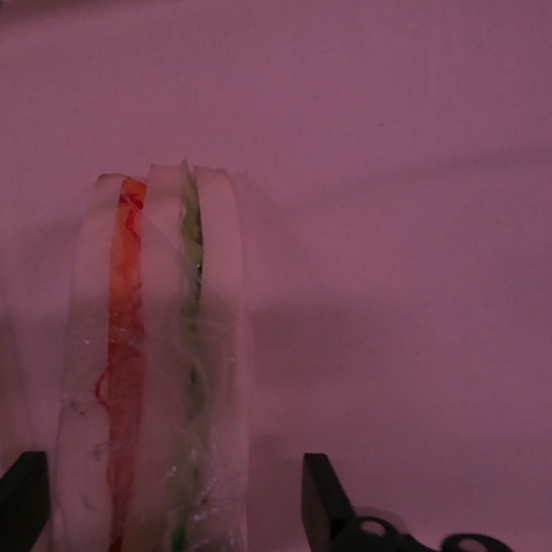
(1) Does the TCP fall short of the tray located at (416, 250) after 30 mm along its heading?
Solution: No.
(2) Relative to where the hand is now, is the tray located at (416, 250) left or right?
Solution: right
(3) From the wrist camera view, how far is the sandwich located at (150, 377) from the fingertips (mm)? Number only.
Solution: 50
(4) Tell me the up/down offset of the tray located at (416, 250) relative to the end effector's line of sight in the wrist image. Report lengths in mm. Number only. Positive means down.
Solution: -70
